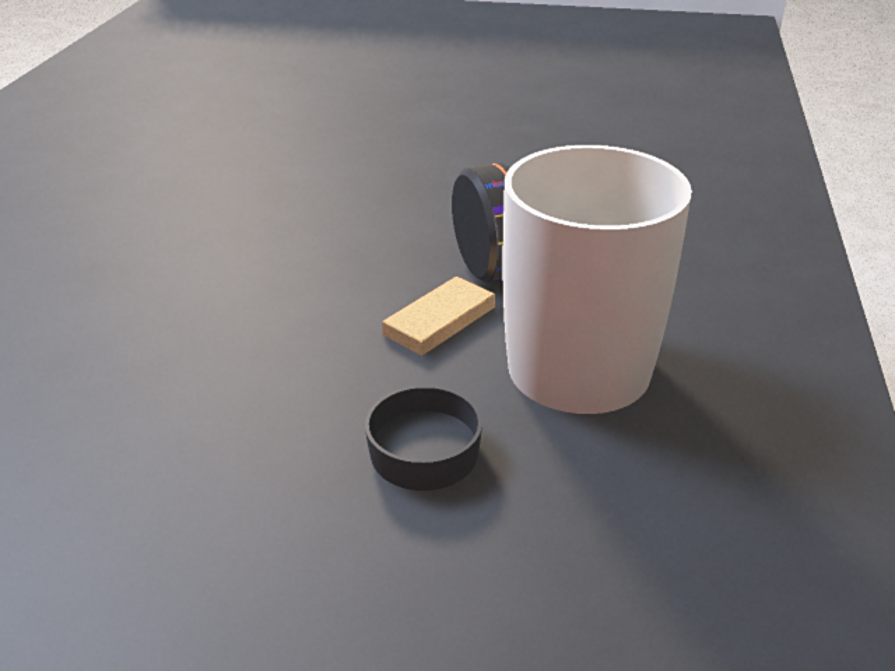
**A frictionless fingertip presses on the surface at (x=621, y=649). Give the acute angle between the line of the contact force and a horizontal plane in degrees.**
90

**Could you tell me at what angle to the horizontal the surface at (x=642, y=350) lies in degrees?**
86

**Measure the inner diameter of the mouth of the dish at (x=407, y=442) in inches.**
2.5

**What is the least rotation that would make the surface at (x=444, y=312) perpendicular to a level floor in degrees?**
90

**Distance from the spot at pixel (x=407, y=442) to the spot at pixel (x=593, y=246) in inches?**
6.3

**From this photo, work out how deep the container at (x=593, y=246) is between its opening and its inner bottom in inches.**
5.1

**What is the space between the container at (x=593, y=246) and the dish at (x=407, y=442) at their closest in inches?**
1.8

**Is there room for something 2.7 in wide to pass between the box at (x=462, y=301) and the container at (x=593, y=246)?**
nope

